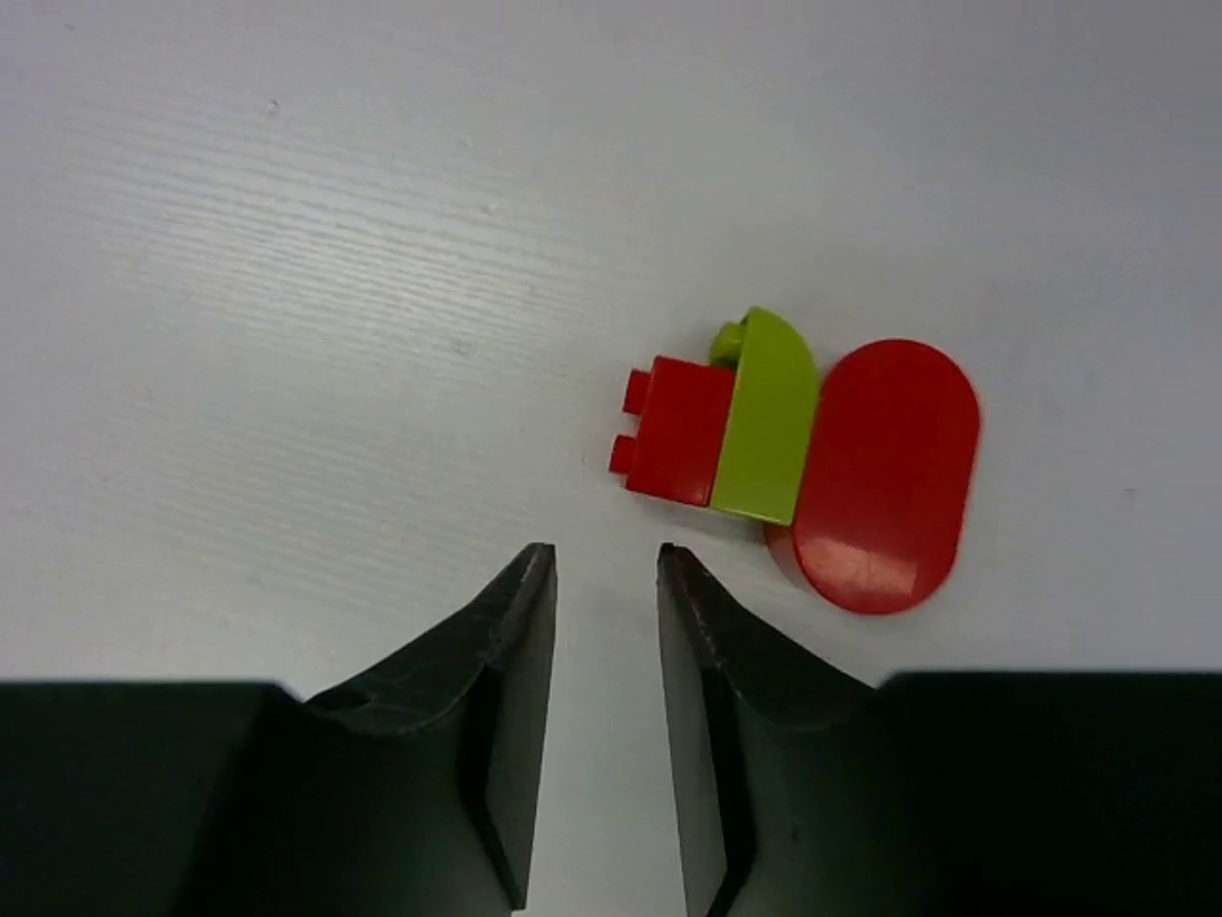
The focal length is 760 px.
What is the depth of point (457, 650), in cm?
9.1
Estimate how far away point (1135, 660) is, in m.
0.198
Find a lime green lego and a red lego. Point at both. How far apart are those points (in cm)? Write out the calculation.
Lime green lego: pixel (760, 463), depth ≈ 16.8 cm
Red lego: pixel (680, 400), depth ≈ 16.7 cm
Offset in the image plane ≈ 2.3 cm
Depth offset = 16.8 − 16.7 = 0.1 cm
Distance = √(offset in the image plane² + depth offset²) = √(2.3² + 0.1²) = 2.3 cm
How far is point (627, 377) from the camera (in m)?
0.201
